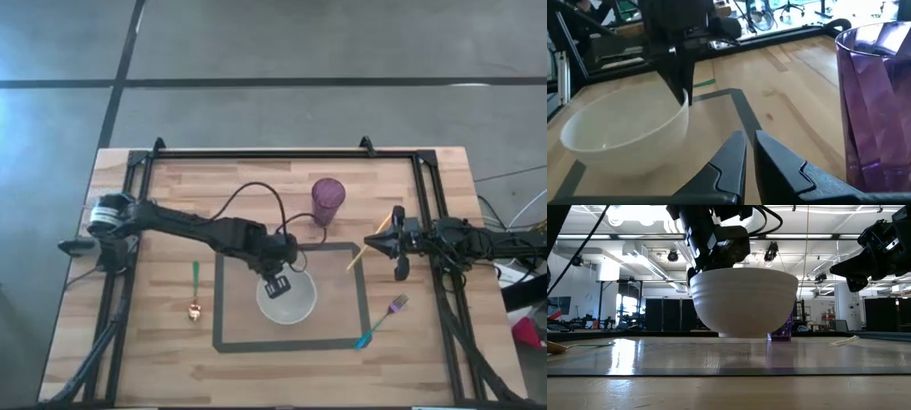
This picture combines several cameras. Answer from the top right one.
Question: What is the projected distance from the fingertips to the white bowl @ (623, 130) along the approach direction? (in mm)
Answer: 224

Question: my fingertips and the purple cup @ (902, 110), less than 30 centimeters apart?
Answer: yes

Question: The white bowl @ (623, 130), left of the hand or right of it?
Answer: left

